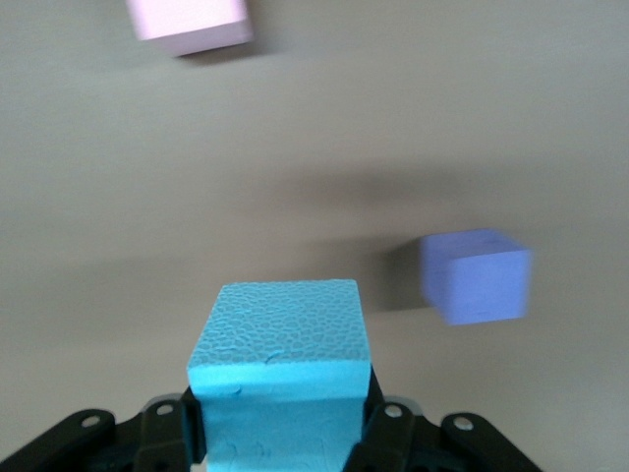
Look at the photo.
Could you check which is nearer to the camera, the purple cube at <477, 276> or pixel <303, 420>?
pixel <303, 420>
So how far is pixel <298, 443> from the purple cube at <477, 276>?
0.224 m
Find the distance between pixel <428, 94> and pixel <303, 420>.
0.277 m
